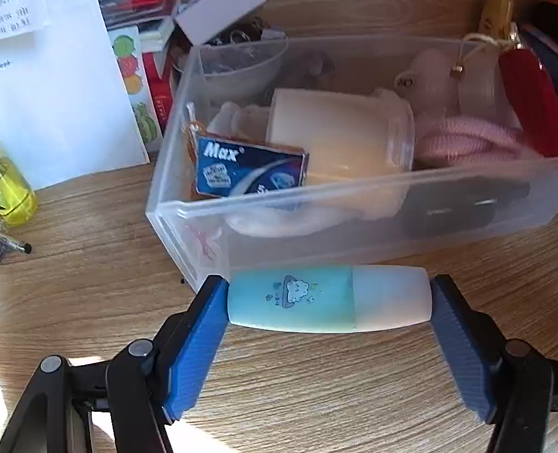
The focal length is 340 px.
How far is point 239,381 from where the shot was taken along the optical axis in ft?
0.53

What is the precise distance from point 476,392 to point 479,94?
0.585 ft

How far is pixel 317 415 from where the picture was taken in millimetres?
147

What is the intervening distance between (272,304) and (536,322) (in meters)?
0.16

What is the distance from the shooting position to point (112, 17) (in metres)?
0.18

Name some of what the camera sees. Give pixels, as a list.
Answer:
- clear plastic bin (198, 218)

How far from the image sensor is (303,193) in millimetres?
133

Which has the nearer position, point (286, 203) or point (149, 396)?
point (149, 396)

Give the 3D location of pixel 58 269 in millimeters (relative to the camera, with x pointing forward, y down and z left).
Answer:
(210, 35, 164)

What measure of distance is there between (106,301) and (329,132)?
0.553ft

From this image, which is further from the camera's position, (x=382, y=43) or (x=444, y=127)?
(x=382, y=43)

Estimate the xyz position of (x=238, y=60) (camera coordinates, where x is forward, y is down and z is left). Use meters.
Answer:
(0.240, -0.127, 0.035)

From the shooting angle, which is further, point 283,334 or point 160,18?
point 160,18

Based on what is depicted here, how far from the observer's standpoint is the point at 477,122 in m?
0.14

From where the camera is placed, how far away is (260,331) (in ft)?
0.58

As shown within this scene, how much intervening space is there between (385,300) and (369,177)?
0.06 metres

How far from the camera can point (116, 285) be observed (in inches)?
7.88

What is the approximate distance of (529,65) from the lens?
5.42 inches
